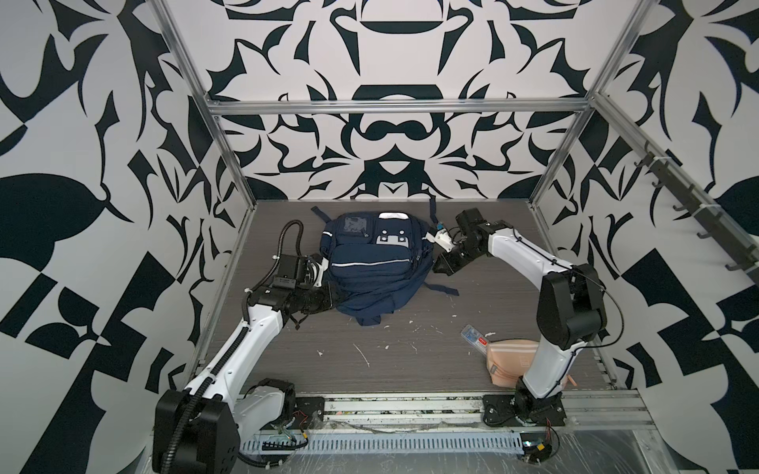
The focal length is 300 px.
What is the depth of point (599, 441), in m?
0.716
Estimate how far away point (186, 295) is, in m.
0.895
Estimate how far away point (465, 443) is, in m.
0.717
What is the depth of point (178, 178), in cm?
84.6
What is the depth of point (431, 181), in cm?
122.9
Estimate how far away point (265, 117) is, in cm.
101.4
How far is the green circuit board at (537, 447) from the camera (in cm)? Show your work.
True size ≈ 6.9 cm
Edges: (522, 447), (552, 447)
Size in pixels = 552 - 522 = 30 px
Depth = focal length · true size / size in pixels = 300 · 6.9 / 30 = 69.0 cm
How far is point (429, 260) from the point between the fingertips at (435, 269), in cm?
4.2
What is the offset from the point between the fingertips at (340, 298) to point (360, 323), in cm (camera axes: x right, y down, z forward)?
5.4, 7.1, 0.1
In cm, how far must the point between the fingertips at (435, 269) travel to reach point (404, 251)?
11.1
